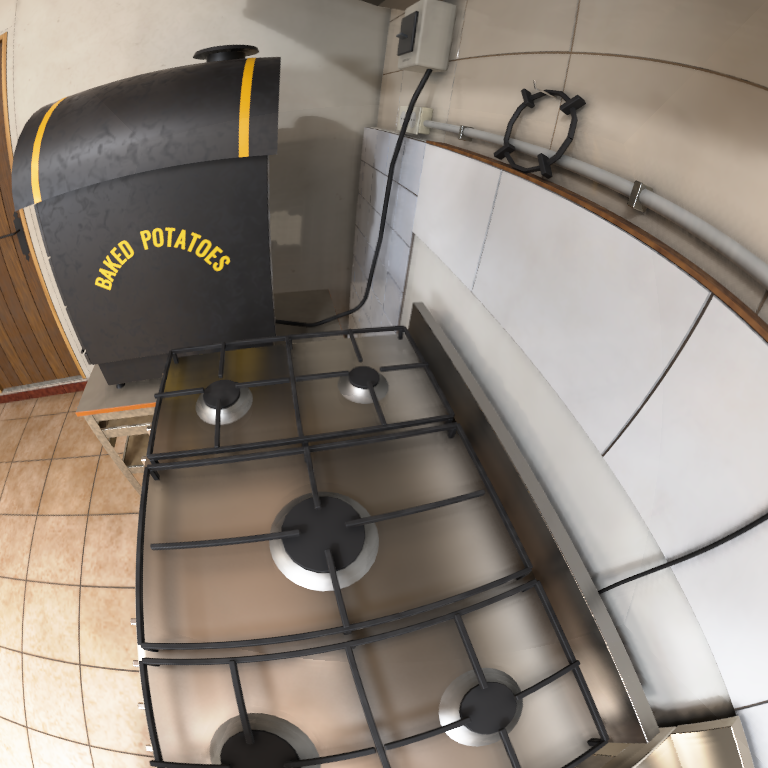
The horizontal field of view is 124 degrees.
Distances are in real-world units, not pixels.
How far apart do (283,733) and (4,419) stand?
2473mm

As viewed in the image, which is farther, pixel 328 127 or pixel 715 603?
pixel 328 127

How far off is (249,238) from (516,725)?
1.01 metres

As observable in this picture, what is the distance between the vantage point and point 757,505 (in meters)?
0.18

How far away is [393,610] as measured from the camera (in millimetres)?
391

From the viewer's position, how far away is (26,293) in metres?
1.10

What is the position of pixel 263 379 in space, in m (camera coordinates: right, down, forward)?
(-0.236, -0.009, 0.668)

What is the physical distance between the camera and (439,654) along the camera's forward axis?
350mm

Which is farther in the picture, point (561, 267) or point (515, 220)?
point (515, 220)

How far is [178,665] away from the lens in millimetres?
287

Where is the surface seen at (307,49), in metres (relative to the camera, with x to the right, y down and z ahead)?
(-0.287, -1.255, 0.888)

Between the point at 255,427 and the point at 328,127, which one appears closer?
the point at 255,427

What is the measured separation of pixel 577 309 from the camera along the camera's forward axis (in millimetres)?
415

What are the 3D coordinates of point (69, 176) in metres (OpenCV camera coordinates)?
(-0.670, -0.442, 0.449)

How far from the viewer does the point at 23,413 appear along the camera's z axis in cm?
135.1

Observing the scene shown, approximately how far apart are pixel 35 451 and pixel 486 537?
214.2cm

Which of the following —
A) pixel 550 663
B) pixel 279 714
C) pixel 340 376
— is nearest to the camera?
pixel 279 714

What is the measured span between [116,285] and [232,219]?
1.132 ft

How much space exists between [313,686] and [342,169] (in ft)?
5.25

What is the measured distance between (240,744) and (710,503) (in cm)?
56.0

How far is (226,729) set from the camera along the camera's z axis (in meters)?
0.24

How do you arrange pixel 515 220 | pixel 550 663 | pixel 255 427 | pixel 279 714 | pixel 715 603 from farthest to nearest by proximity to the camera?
pixel 255 427 > pixel 515 220 > pixel 550 663 > pixel 279 714 > pixel 715 603

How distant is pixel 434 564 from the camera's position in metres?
0.44
